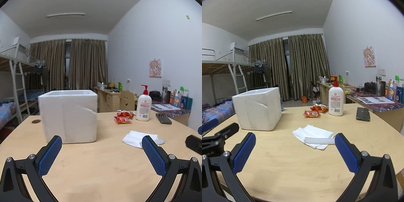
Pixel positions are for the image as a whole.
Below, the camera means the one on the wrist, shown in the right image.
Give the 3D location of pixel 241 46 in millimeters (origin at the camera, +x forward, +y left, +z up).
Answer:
(2658, 2328, 2176)

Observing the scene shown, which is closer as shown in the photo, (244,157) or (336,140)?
(244,157)

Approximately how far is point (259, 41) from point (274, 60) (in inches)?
46.95

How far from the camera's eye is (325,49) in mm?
3181

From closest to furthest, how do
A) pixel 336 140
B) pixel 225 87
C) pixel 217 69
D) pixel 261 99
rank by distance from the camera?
1. pixel 336 140
2. pixel 261 99
3. pixel 217 69
4. pixel 225 87

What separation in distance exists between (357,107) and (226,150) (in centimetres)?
68.6

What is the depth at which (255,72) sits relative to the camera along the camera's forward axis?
3.40m

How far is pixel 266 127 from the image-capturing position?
33.4 cm

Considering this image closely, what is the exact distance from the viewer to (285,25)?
2.56m

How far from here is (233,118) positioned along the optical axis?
47.2 cm

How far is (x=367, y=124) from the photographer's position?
0.33 meters

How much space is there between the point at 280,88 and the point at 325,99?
1.84m

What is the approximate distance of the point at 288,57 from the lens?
3426 mm

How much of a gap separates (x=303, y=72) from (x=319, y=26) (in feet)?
6.75

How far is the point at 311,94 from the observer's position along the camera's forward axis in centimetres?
327.9

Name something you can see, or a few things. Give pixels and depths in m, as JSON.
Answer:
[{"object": "foam box", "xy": [257, 108], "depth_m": 0.315}, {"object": "table", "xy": [295, 163], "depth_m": 0.189}]

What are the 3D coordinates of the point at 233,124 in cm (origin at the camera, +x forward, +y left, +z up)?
(11.7, 10.9, -3.7)

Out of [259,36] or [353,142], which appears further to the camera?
[259,36]
